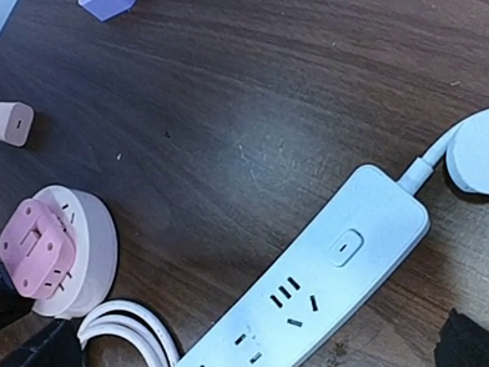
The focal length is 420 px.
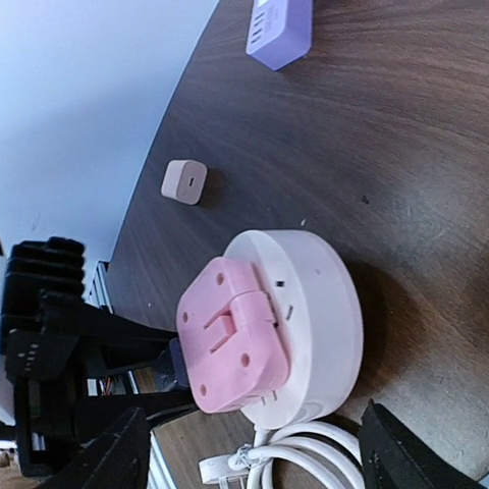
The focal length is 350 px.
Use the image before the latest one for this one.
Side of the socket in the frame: left.
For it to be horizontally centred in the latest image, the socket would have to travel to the left.
